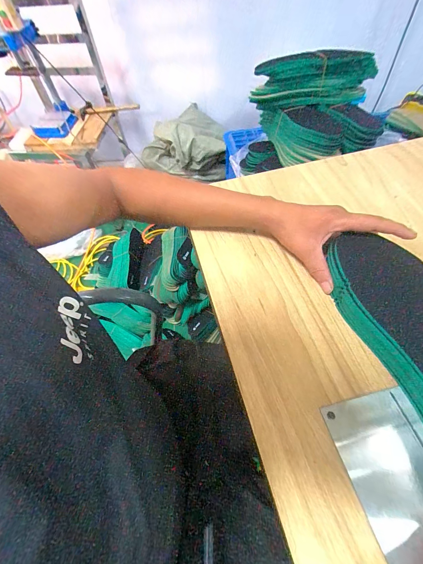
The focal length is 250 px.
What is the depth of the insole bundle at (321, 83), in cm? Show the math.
Endpoints: (254, 74), (376, 63)
Actual size ~ 33.2 cm
Size in pixels = sqrt((376 - 254)**2 + (74 - 63)**2) = 122 px
Distance from the camera = focal length * actual size / size in pixels = 250 * 33.2 / 122 = 68.0 cm
